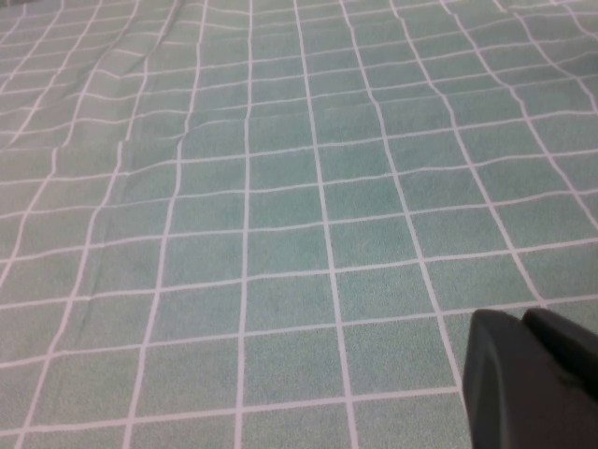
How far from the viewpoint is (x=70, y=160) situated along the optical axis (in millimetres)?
425

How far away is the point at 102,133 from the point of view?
1.475ft

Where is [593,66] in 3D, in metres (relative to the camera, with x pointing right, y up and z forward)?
(0.225, 0.125, 0.430)

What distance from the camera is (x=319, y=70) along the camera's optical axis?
0.49 meters

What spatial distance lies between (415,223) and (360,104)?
0.14 meters

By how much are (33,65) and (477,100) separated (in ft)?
1.43

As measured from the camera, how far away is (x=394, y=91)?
444mm

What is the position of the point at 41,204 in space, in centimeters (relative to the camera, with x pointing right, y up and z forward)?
(-17.3, 1.9, 38.7)

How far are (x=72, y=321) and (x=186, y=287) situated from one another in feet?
0.20

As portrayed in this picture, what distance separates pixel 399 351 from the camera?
0.860 feet

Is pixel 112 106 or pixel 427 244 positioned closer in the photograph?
pixel 427 244

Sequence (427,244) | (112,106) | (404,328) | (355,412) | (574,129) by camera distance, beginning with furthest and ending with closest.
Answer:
(112,106) → (574,129) → (427,244) → (404,328) → (355,412)

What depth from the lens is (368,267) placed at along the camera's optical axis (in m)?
0.30

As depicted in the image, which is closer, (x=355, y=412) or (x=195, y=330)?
(x=355, y=412)

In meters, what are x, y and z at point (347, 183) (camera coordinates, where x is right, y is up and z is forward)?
(0.033, 0.031, 0.362)

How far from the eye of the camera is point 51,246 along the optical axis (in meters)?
0.35

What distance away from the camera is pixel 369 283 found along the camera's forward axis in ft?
0.97

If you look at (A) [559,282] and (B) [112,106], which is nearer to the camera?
(A) [559,282]

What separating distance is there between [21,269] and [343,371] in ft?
0.68

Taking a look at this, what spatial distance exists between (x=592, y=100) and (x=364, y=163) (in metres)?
0.17

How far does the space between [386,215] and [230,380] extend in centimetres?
13.7

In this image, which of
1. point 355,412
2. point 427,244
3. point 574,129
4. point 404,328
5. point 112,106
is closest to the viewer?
point 355,412

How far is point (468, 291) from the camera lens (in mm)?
284
